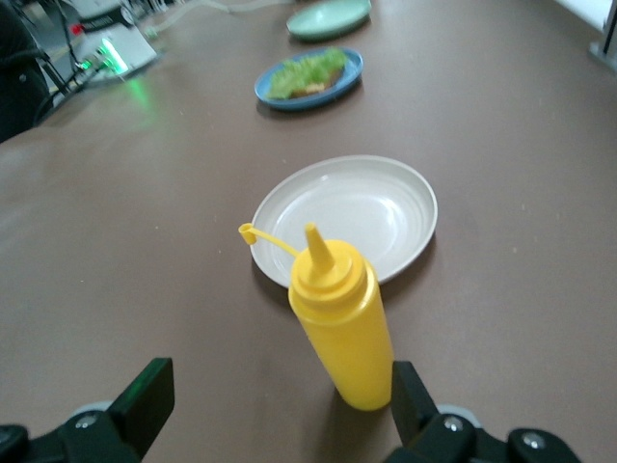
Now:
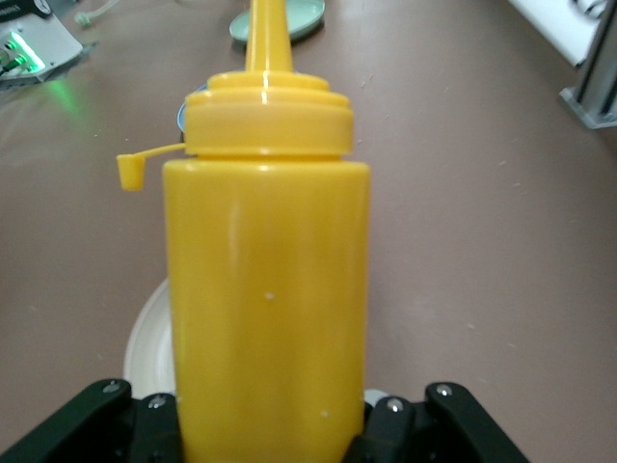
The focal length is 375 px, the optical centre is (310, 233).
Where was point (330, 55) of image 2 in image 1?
[378, 41]
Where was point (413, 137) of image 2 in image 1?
[459, 92]
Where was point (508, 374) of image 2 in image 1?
[555, 233]
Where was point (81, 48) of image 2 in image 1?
[154, 53]
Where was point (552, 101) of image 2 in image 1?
[580, 53]
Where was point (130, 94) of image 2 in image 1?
[204, 82]
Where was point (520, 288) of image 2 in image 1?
[560, 181]
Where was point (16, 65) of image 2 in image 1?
[104, 67]
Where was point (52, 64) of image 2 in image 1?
[133, 66]
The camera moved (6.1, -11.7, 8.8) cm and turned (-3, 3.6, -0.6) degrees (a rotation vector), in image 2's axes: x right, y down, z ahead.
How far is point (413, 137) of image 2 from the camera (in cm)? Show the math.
Same point in image 1: (459, 92)
Lens distortion: small
With the camera's turn undone = (459, 92) rotated by (3, -3.6, 0.6) degrees = (437, 74)
Shift in y = 74 - 137 = -63 px
Pixels from centre = 74 - 233 = -159 px
Depth = (focal length * move down - pixels from centre * move ahead) / shift = (375 * (-11.7) - (-159) * 8.8) / (-63) = (-4387.5 - (-1399.2)) / (-63) = -2988.3 / (-63) = 47.4 cm
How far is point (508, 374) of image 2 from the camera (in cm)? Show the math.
Same point in image 1: (555, 233)
Lens distortion: small
With the camera's turn undone = (555, 233) rotated by (3, -3.6, 0.6) degrees = (523, 216)
Shift in y = 216 - 374 = -158 px
Pixels from centre = 216 - 233 = -17 px
Depth = (focal length * move down - pixels from centre * move ahead) / shift = (375 * (-11.7) - (-17) * 8.8) / (-158) = (-4387.5 - (-149.6)) / (-158) = -4237.9 / (-158) = 26.8 cm
